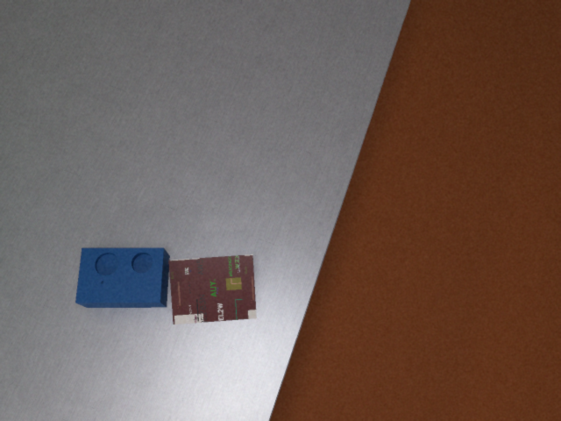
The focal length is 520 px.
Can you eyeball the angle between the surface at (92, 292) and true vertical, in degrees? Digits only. 90
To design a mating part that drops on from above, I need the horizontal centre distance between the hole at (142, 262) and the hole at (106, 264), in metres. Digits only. 0.059
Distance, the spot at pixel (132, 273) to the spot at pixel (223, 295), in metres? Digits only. 0.159
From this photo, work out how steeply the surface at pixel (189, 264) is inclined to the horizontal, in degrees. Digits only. 20
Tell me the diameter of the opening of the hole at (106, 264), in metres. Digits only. 0.039
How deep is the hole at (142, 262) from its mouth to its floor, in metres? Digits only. 0.014
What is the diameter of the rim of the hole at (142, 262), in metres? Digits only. 0.036
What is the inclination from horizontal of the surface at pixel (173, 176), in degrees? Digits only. 0
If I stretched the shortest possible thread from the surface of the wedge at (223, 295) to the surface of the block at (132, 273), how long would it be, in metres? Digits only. 0.006
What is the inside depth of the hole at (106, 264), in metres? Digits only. 0.010
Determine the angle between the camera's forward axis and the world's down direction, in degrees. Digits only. 19
